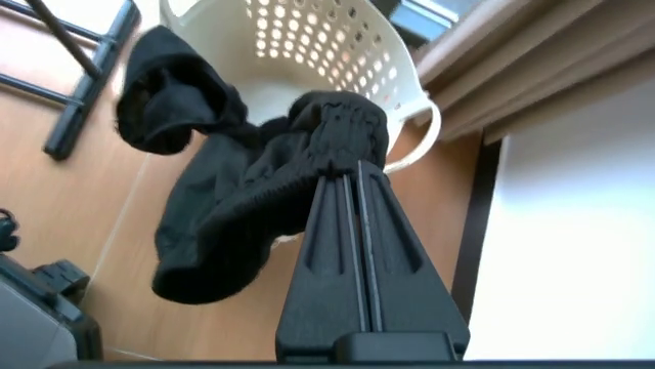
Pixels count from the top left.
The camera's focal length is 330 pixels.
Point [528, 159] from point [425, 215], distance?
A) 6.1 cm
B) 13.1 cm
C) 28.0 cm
C
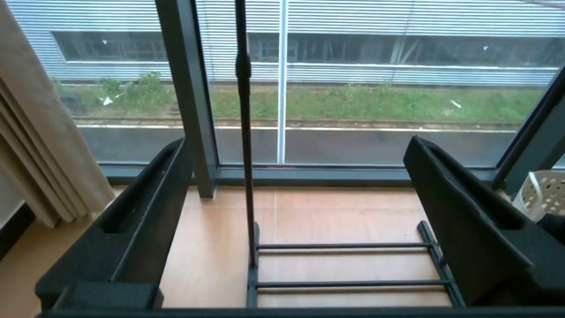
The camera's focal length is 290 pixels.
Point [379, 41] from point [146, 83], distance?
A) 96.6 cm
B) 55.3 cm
A
